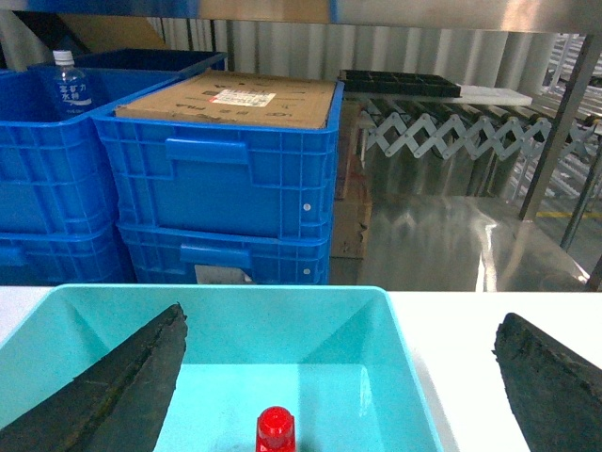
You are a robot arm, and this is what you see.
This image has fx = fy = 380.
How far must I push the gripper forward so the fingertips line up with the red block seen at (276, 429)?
9.3 cm ahead.
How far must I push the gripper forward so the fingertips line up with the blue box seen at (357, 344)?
20.6 cm ahead.
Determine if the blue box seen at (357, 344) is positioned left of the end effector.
no
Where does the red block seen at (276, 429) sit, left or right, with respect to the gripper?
That's left.
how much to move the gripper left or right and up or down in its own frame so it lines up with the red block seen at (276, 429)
It's 3.3 cm to the left and 19.7 cm down in the gripper's frame.
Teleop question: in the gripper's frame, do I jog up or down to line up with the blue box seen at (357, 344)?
In the gripper's frame, pointing straight at the blue box seen at (357, 344) requires the gripper to move down.
